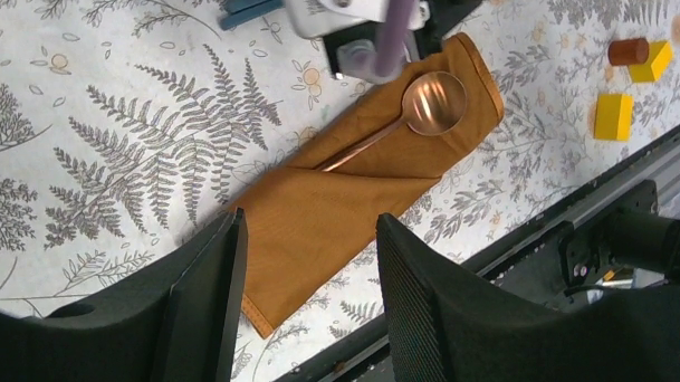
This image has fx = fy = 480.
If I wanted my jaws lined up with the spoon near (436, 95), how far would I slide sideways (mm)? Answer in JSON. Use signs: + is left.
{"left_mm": -94}
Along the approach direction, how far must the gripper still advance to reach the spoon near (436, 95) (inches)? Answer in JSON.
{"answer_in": 7.5}
